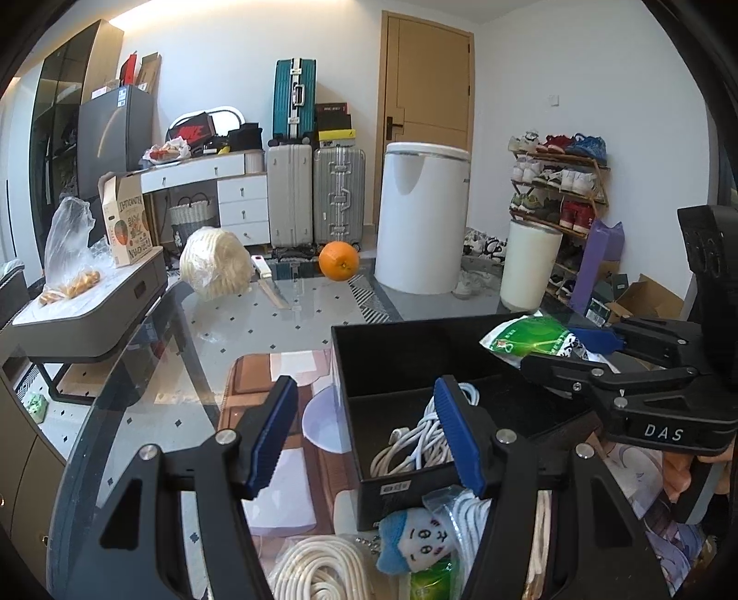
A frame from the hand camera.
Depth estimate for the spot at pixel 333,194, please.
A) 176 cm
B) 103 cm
A) 176 cm
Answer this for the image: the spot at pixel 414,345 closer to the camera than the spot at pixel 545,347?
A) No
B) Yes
A) No
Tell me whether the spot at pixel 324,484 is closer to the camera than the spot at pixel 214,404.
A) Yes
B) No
A) Yes
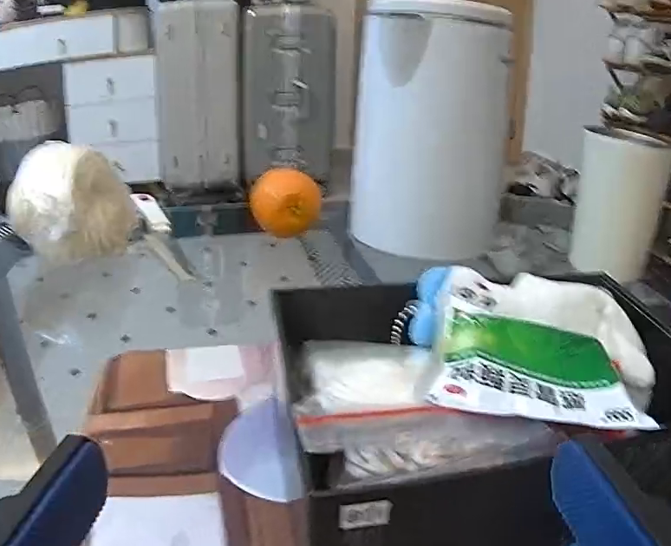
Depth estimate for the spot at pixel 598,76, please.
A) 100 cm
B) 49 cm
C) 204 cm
C) 204 cm
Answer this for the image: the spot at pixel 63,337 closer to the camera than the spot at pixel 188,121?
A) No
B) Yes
B) Yes
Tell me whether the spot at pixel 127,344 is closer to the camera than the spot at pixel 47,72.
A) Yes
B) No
A) Yes
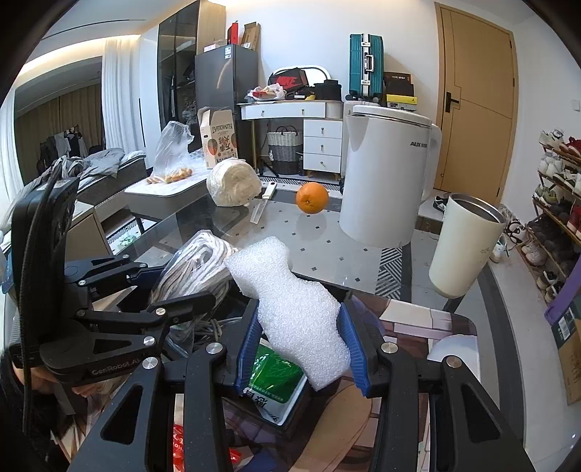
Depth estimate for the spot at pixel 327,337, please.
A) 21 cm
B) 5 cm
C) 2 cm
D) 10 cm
D) 10 cm
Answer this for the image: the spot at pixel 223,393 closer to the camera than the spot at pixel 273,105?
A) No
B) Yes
B) Yes
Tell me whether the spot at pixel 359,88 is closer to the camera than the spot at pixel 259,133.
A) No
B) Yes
B) Yes
